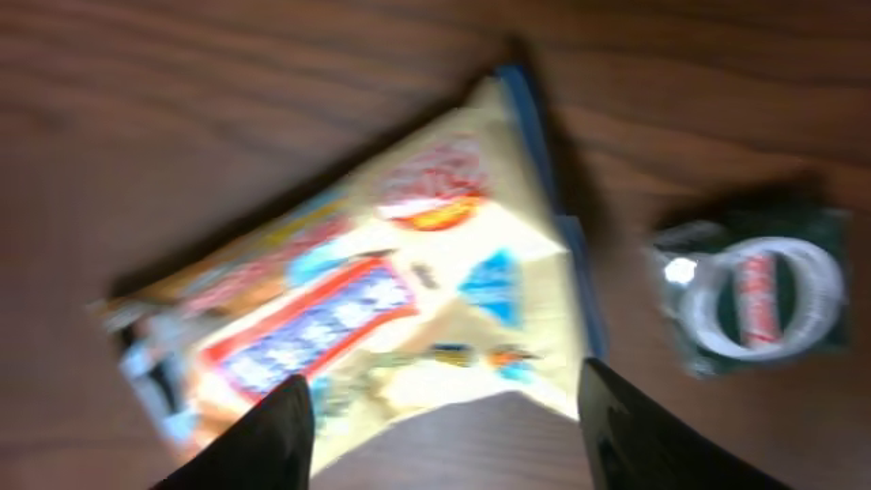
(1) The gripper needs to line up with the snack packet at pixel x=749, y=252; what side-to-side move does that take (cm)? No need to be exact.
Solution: 12 cm to the right
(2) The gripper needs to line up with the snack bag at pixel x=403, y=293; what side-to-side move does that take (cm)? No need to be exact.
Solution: 1 cm to the left
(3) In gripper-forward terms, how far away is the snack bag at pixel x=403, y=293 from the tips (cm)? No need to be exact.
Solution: 7 cm
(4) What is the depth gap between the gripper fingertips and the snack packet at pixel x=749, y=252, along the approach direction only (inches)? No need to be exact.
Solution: 3 in
